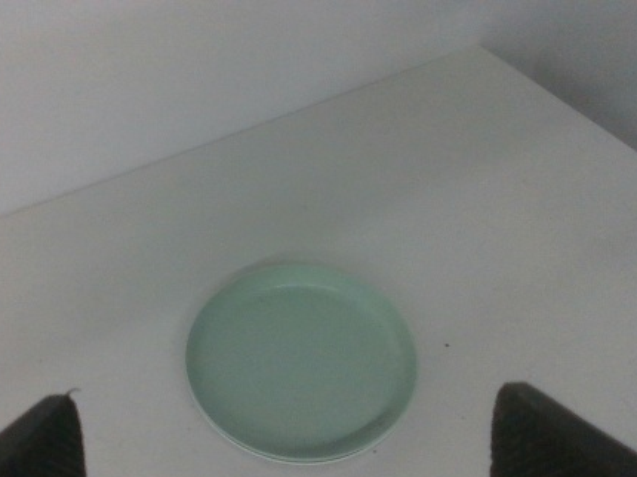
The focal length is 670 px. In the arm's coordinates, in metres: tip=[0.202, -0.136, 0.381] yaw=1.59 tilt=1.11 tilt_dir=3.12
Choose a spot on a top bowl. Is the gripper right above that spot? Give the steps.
Top bowl: pixel (302, 360)
Where the gripper would land: below the image
Gap right in the image ≈ 0.047 m
Gap up in the image ≈ 0.256 m
Image right, in the arm's axes = (cos(yaw), sin(yaw)) = (cos(1.59), sin(1.59)) = (-0.019, 1.000)
Image up, in the arm's axes = (-sin(yaw), cos(yaw)) = (-1.000, -0.019)
Move = gap right × image right + gap up × image up = 0.047 × (-0.019, 1.000) + 0.256 × (-1.000, -0.019) = (-0.257, 0.042) m
New position = tip + move = (0.202, -0.136) + (-0.257, 0.042) = (-0.055, -0.094) m
Length of the move = √((-0.257)² + 0.042²) = 0.260 m
Lined up (within 0.02 m)? 0.260 ≥ 0.02, so no
